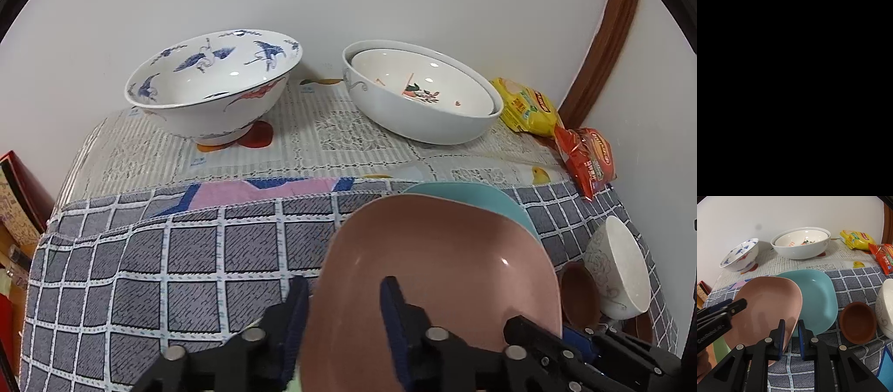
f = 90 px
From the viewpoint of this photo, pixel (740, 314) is 15.5 centimeters away.
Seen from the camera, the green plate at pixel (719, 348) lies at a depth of 14.1 centimeters.
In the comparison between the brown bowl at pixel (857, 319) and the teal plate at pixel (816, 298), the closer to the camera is the brown bowl.
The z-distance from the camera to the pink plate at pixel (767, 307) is 15.9 centimeters.
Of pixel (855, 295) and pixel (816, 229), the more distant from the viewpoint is pixel (816, 229).
